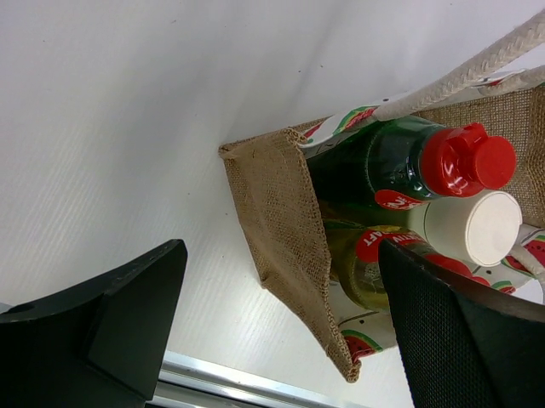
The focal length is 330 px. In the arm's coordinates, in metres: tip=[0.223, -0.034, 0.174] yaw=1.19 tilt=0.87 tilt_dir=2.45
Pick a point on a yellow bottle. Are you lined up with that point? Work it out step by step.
Yellow bottle: pixel (366, 263)
Spot straight below the gripper: (220, 216)
Gap right in the picture: about 0.043 m
Gap up in the picture: about -0.010 m
Picture right, in the arm's axes = (cos(yaw), sin(yaw)) = (cos(1.19), sin(1.19)) = (0.372, 0.928)
Picture up, in the arm's axes = (-sin(yaw), cos(yaw)) = (-0.928, 0.372)
Move = gap right * picture right + gap up * picture up = 0.043 * (0.372, 0.928) + (-0.010) * (-0.928, 0.372) = (0.025, 0.036) m
New position = tip + move = (0.223, -0.034) + (0.025, 0.036) = (0.248, 0.002) m
Distance to move = sqrt(0.025^2 + 0.036^2) = 0.044 m
Lined up (within 0.02 m)? 0.044 >= 0.02, so no
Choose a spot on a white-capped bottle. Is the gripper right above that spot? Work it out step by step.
White-capped bottle: pixel (477, 225)
Spot straight below the gripper: (220, 216)
Gap right in the picture: about 0.123 m
Gap up in the picture: about 0.004 m
Picture right, in the arm's axes = (cos(yaw), sin(yaw)) = (cos(1.19), sin(1.19)) = (0.372, 0.928)
Picture up, in the arm's axes = (-sin(yaw), cos(yaw)) = (-0.928, 0.372)
Move = gap right * picture right + gap up * picture up = 0.123 * (0.372, 0.928) + 0.004 * (-0.928, 0.372) = (0.042, 0.116) m
New position = tip + move = (0.223, -0.034) + (0.042, 0.116) = (0.265, 0.082) m
Distance to move = sqrt(0.042^2 + 0.116^2) = 0.123 m
Lined up (within 0.02 m)? 0.123 >= 0.02, so no
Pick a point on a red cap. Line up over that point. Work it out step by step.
Red cap: pixel (468, 160)
Spot straight below the gripper: (220, 216)
Gap right in the picture: about 0.061 m
Gap up in the picture: about 0.037 m
Picture right, in the arm's axes = (cos(yaw), sin(yaw)) = (cos(1.19), sin(1.19)) = (0.372, 0.928)
Picture up, in the arm's axes = (-sin(yaw), cos(yaw)) = (-0.928, 0.372)
Move = gap right * picture right + gap up * picture up = 0.061 * (0.372, 0.928) + 0.037 * (-0.928, 0.372) = (-0.012, 0.070) m
New position = tip + move = (0.223, -0.034) + (-0.012, 0.070) = (0.211, 0.036) m
Distance to move = sqrt((-0.012)^2 + 0.070^2) = 0.071 m
Lined up before moving (within 0.02 m)? 0.071 >= 0.02, so no
